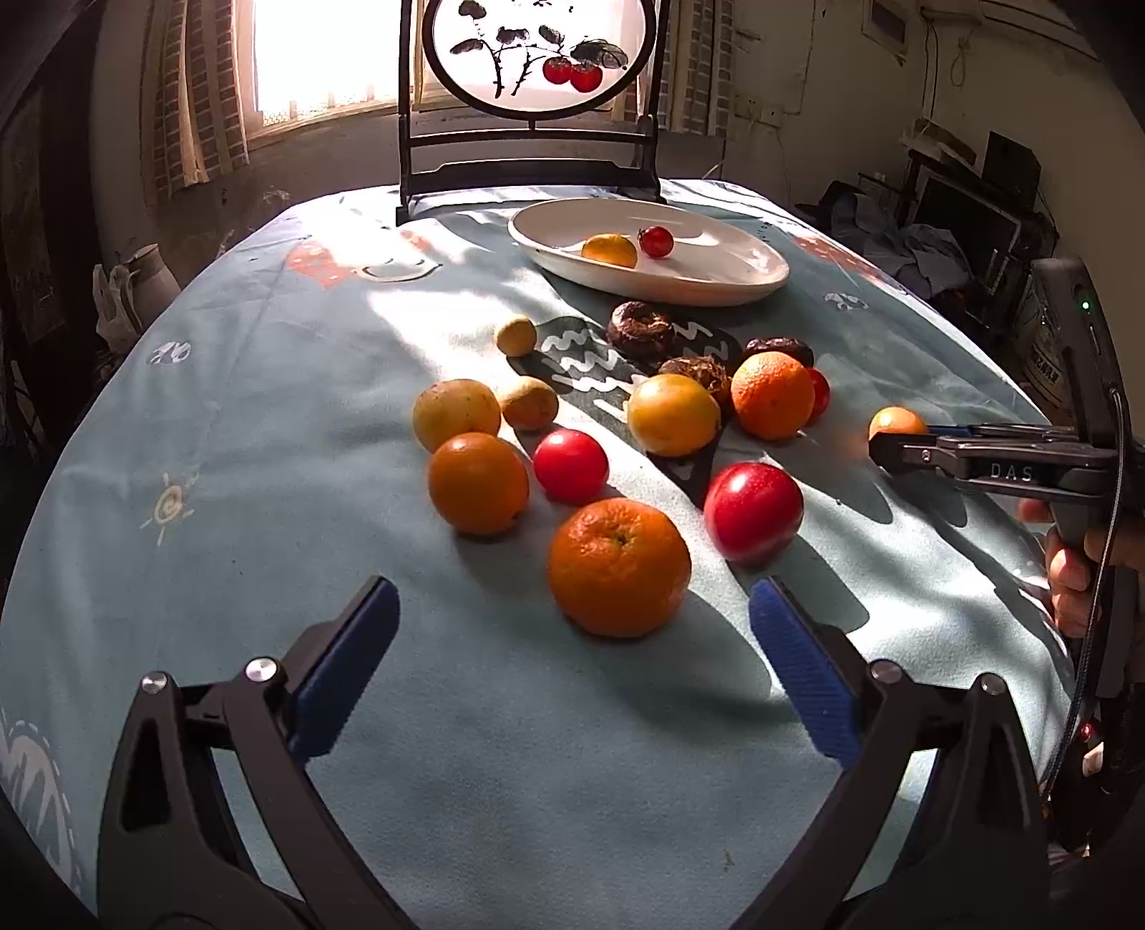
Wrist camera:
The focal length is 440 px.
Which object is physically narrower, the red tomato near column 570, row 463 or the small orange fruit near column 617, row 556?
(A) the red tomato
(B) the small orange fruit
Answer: A
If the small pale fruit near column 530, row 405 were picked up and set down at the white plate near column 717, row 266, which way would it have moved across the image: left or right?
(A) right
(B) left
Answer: A
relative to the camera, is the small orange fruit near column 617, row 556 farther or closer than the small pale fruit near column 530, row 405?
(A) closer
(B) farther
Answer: A
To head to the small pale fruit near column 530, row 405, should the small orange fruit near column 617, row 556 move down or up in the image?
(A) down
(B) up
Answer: B
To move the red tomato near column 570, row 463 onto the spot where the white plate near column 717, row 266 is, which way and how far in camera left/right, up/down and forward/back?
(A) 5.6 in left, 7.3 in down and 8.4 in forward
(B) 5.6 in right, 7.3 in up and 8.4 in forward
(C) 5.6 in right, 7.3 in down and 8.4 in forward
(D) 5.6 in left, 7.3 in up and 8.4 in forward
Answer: B
